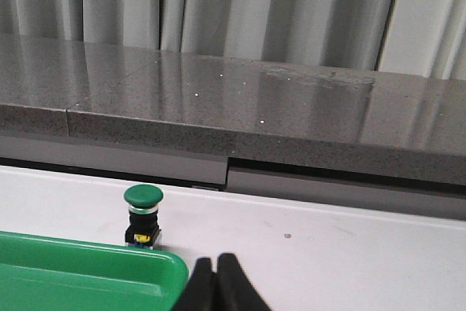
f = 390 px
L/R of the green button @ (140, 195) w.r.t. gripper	left
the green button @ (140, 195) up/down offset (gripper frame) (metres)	down: 0.077
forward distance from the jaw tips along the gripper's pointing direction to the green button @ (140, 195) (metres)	0.250
